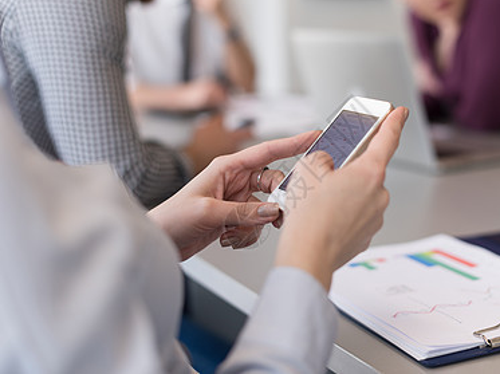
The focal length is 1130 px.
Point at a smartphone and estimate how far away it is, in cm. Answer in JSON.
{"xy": [342, 137], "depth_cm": 83.6}
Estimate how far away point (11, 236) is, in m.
0.615
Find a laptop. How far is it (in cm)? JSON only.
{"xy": [394, 86], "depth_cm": 143.1}
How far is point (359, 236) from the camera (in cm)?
75.5
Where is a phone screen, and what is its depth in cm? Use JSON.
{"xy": [341, 137], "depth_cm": 83.6}
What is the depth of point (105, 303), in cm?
62.7
